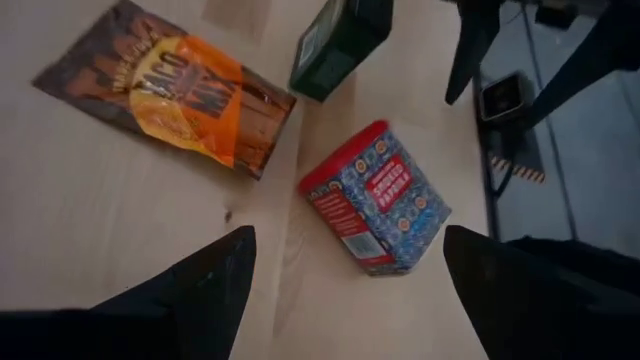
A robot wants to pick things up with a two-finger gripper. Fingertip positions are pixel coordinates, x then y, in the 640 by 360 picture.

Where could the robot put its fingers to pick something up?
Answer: [[160, 158], [229, 52]]

